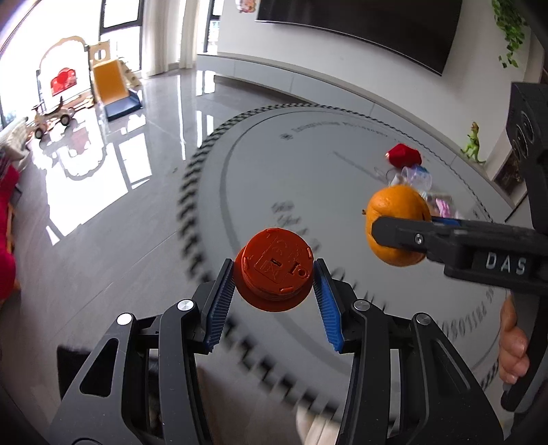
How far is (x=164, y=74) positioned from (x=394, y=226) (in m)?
3.59

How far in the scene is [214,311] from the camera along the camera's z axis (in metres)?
0.07

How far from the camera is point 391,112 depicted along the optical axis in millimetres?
1087

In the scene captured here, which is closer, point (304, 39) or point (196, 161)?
point (196, 161)

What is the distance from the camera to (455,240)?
75 millimetres

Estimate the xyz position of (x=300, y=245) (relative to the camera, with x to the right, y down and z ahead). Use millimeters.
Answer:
(13, 14, 111)

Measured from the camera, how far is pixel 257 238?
0.11 meters

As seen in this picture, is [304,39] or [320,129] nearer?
[320,129]

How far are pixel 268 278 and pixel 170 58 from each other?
3.71 metres

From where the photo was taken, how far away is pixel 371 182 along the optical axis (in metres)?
0.34

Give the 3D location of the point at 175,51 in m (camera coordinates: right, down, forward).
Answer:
(-1.557, -2.622, 2.245)

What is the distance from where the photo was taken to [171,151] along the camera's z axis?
101.1 centimetres

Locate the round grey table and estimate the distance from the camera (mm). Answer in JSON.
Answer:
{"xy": [308, 164], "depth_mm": 336}

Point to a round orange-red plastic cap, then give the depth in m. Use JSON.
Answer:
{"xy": [275, 269], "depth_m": 0.103}

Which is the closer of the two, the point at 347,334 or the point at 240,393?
the point at 347,334

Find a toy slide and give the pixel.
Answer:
(110, 81)

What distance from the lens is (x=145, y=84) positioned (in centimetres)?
195.5

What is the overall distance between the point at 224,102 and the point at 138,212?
1301mm

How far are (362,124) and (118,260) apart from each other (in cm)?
89.5

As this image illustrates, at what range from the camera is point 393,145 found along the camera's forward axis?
49.2 centimetres
